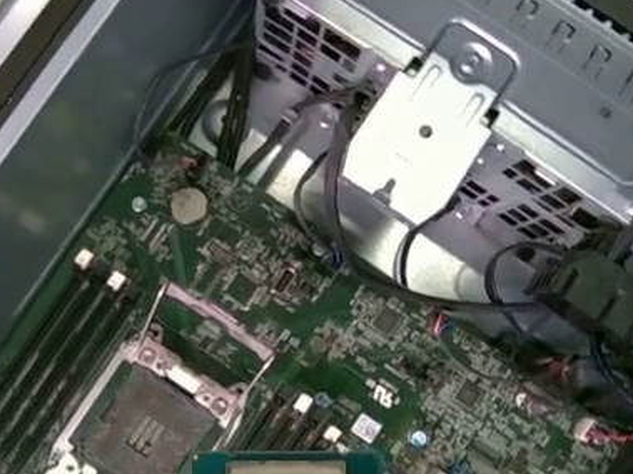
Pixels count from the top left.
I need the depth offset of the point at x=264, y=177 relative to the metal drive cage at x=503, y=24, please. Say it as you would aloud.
Seventy-six millimetres.
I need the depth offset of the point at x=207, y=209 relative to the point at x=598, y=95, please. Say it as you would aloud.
Fifty-five millimetres.
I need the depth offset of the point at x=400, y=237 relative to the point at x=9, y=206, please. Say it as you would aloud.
One hundred forty-two millimetres.
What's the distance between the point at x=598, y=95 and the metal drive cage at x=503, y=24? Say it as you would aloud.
Fifty-one millimetres.
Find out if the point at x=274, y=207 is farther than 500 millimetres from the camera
No.
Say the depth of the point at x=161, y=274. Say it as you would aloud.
Three hundred fifty-one millimetres.
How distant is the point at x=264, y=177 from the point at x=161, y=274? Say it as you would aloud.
Eighty-one millimetres.
